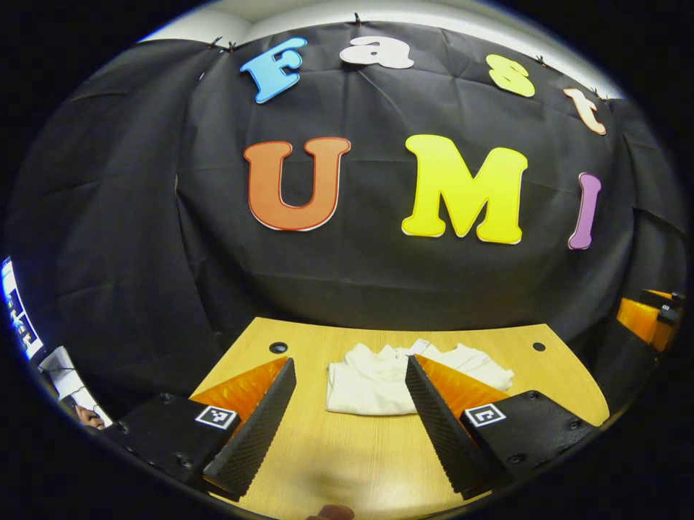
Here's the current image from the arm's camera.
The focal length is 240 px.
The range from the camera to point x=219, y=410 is 61 mm.
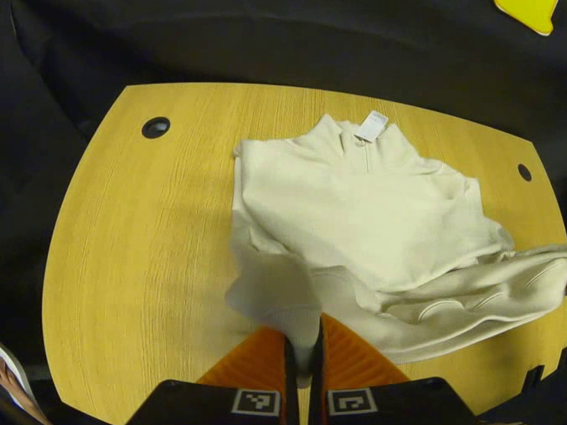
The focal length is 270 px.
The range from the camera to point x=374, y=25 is 319 mm.
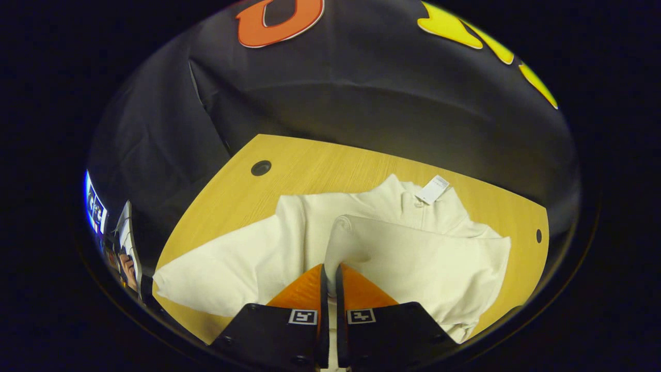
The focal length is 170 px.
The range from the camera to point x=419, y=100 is 244 mm.
